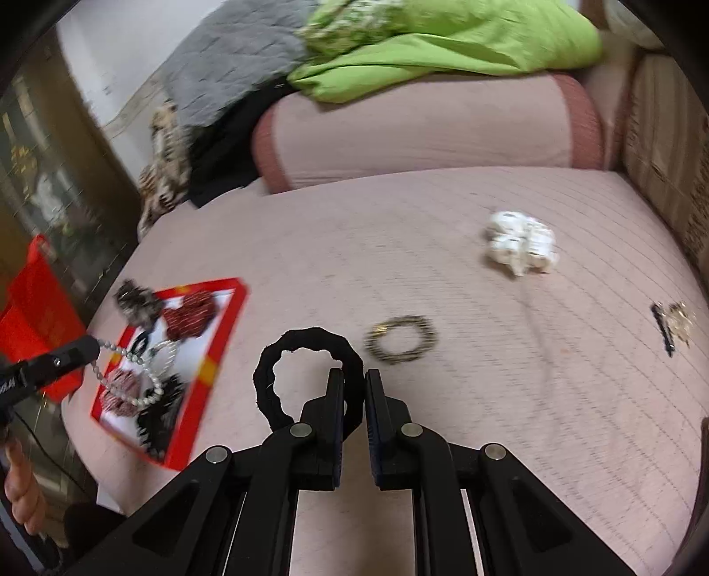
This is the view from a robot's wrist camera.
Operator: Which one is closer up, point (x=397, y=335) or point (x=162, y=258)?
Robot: point (x=397, y=335)
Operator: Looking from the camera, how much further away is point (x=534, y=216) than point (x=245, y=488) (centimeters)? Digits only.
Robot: 23.8
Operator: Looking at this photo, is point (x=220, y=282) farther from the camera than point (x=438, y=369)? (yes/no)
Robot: yes
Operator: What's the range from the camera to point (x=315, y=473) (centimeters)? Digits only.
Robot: 6.5
